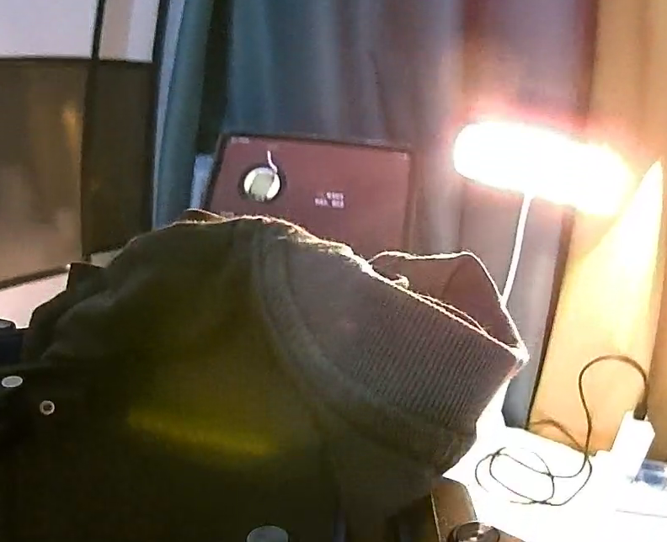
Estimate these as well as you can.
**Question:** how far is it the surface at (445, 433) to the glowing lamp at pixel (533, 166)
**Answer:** Around 0.400 metres

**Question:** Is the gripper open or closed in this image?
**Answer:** The state of the gripper cannot be determined, as its jaws are not clearly visible.

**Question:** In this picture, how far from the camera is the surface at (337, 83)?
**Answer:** Around 0.631 metres

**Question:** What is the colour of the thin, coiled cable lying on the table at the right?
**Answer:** Black

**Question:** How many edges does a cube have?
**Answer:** A cube has twelve edges.

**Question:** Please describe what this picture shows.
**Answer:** The picture shows a dark garment with a ribbed edge bunched up in the foreground, with a brightly lit lamp, a dark screen-like panel, curtains and a loosely coiled cable behind it.

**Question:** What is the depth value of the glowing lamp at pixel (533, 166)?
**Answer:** Around 0.438 metres

